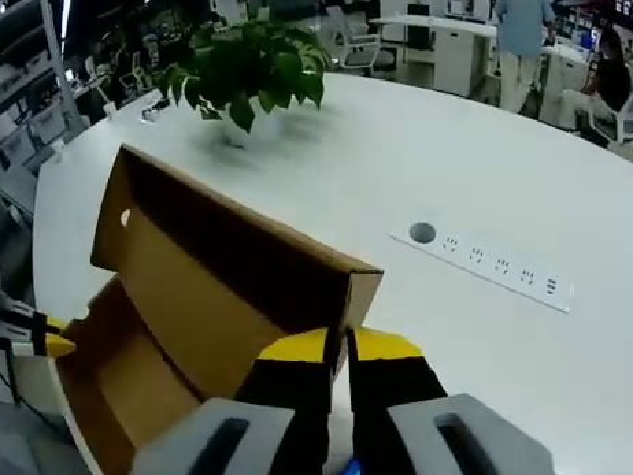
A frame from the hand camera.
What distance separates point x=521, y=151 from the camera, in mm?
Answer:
About 509 millimeters from the camera.
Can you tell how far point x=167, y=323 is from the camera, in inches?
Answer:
It's 8.8 inches away.
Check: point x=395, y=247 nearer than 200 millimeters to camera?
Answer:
no
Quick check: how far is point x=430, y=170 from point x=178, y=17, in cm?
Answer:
639.4 centimeters or so.
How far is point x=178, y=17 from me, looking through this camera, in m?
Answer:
Roughly 4.114 meters.
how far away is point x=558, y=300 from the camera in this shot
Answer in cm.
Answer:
The camera is 28.3 centimeters from point x=558, y=300.
